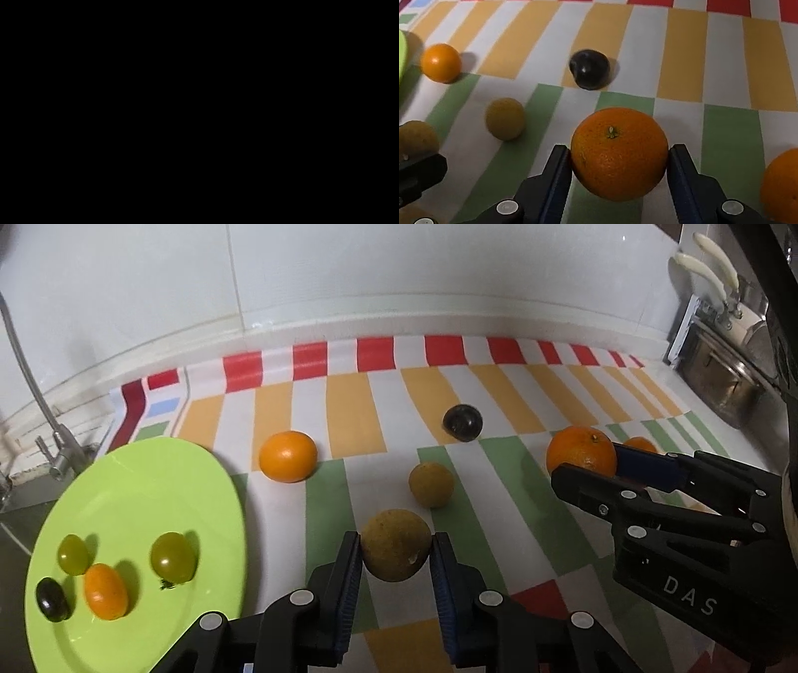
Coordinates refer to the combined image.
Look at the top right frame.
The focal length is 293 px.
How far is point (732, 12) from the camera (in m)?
0.257
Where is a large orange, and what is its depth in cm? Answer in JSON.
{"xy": [619, 152], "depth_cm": 10.6}
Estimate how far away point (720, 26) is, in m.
0.244
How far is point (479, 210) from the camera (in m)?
0.140
